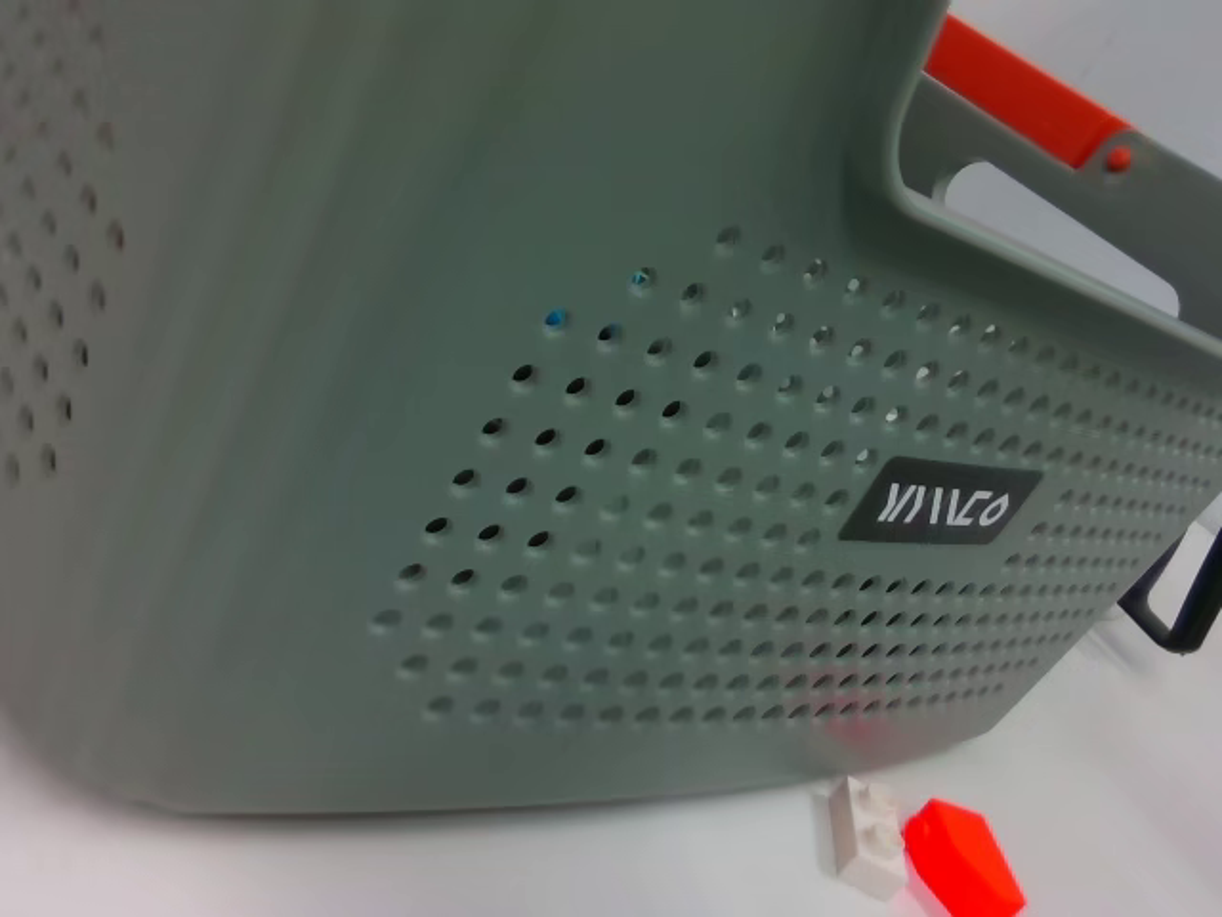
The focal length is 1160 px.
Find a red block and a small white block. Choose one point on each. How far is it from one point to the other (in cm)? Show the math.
Red block: at (963, 866), depth ~ 31.5 cm
Small white block: at (862, 837), depth ~ 30.7 cm
Offset in the image plane ~ 3.1 cm
Depth offset = 31.5 - 30.7 = 0.8 cm
Distance = sqrt(offset in the image plane**2 + depth offset**2) = sqrt(3.1**2 + 0.8**2) = 3.2 cm
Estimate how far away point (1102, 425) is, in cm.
26.5
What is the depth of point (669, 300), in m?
0.176
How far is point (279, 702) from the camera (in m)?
0.197
